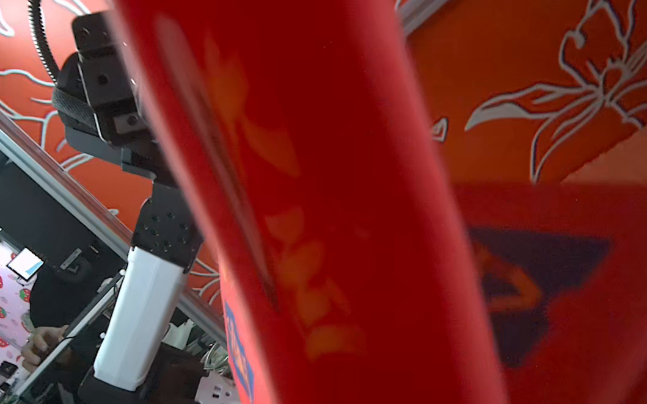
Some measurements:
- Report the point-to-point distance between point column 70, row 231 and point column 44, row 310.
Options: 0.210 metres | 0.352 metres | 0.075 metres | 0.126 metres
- 0.352 metres
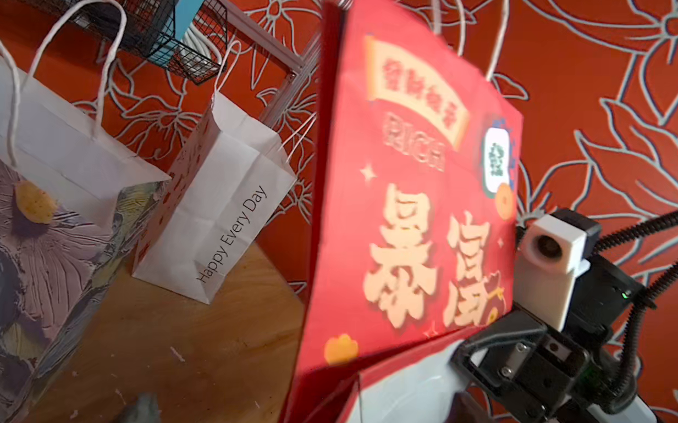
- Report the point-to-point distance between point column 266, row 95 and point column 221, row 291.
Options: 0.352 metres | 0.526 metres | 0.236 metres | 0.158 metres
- 0.526 metres
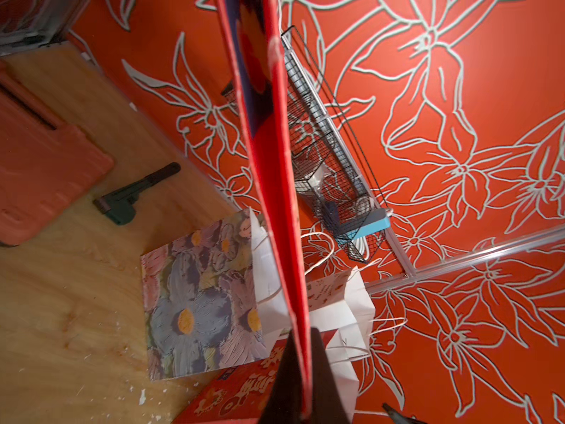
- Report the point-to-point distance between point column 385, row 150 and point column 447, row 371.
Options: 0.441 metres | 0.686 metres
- 0.686 metres
